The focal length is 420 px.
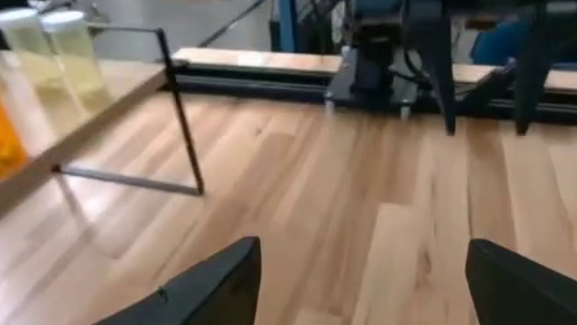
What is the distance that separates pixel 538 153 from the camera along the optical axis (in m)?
0.48

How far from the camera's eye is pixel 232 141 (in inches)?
22.32

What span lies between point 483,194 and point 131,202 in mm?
383

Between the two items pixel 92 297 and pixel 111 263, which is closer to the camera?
pixel 92 297

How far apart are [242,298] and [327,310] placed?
26.5 cm

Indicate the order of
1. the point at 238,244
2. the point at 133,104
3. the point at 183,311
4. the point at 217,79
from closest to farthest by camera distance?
the point at 183,311 < the point at 238,244 < the point at 133,104 < the point at 217,79

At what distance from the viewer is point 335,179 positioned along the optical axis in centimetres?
47.7

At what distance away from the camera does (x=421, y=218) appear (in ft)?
1.35

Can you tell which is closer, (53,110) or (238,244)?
(238,244)

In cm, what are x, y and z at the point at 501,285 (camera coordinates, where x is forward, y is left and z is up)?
(8.4, -4.5, -2.6)

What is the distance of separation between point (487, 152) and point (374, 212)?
0.18 metres

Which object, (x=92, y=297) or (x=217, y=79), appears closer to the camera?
(x=92, y=297)

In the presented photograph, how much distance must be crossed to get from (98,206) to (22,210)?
84 mm

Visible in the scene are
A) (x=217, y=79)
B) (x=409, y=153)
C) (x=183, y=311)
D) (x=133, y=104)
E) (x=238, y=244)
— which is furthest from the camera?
(x=217, y=79)

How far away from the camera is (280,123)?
0.60m

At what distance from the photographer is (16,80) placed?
1.287 ft

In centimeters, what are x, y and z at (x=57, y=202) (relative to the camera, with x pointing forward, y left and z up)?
(49.0, 25.4, -4.5)

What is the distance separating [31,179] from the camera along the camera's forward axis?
0.922 feet

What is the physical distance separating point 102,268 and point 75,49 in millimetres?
195

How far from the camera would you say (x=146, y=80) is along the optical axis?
375mm

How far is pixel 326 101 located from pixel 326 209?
0.22m

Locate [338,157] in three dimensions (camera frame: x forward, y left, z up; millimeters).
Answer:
(515, -63, 6)

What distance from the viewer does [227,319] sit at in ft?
0.26
